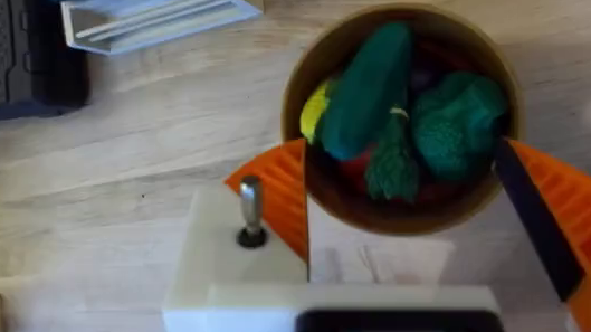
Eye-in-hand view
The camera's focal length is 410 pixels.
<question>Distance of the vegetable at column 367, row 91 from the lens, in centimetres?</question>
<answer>24.1 centimetres.</answer>
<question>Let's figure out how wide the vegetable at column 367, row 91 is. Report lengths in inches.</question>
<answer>1.4 inches.</answer>
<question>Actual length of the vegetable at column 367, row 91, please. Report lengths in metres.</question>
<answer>0.089 metres.</answer>
